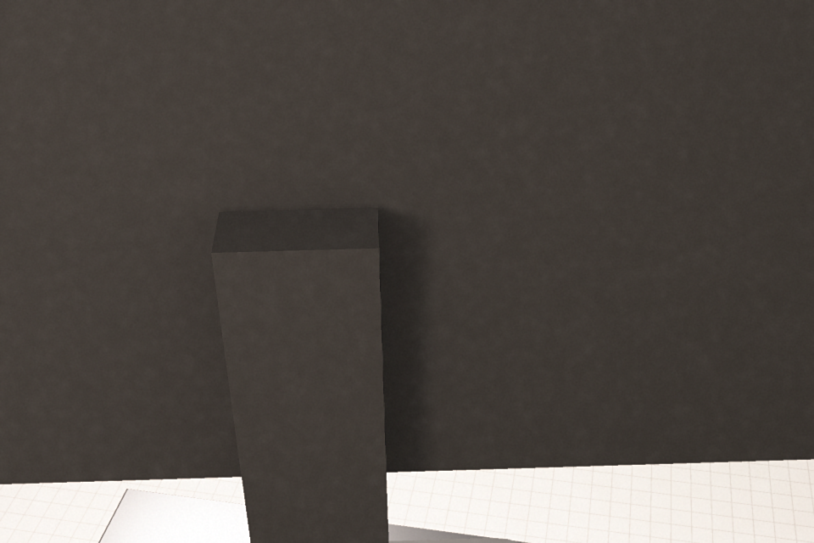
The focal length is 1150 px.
camera range to pixel column 242, row 540 (millimetres)	644
pixel column 276, row 525 z distance from camera (millimetres)	455
pixel column 385, row 335 range from camera (millimetres)	435
lens-to-pixel column 200, row 11 distance (millimetres)	359
camera-to-pixel column 535, row 499 distance (millimetres)	1732
pixel column 406, row 390 observed depth (millimetres)	451
